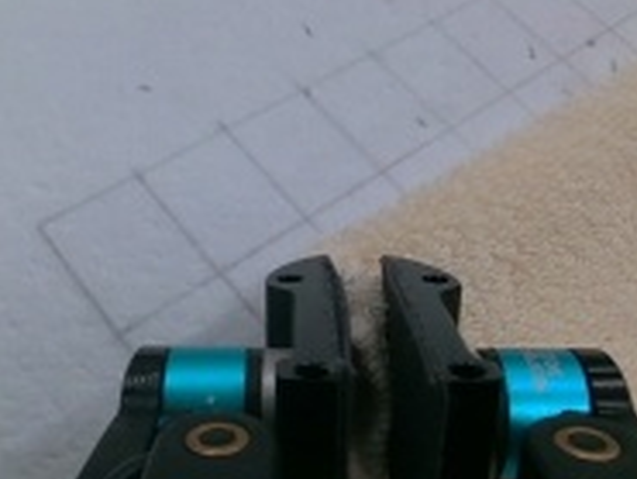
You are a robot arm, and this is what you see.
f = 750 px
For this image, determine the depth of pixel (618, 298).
roughly 126mm
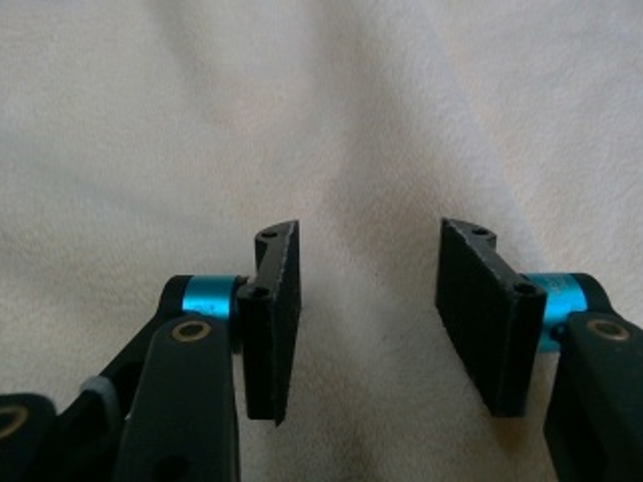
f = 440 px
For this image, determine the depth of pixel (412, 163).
roughly 150mm
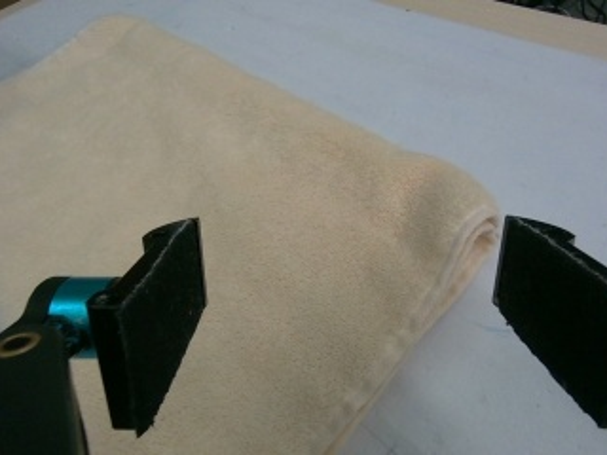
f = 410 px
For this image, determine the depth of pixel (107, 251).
roughly 200mm
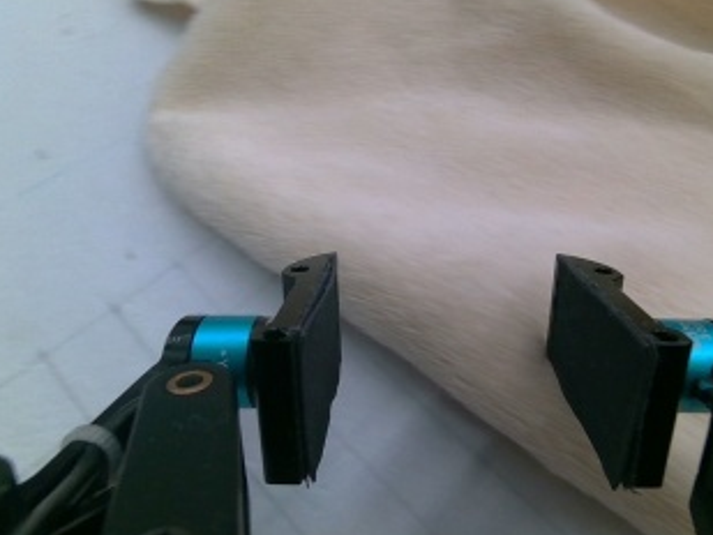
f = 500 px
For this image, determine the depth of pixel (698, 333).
roughly 75mm
